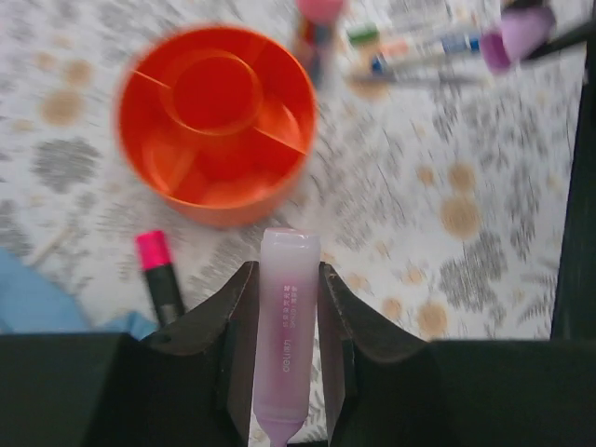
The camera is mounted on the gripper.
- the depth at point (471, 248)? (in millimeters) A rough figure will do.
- The depth is 366 mm.
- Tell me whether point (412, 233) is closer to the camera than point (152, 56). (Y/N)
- N
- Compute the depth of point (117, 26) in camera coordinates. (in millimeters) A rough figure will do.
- Somewhere near 385 mm.
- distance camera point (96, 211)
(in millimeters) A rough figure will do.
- That's 340 mm.
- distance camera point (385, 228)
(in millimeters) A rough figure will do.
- Close to 362 mm.
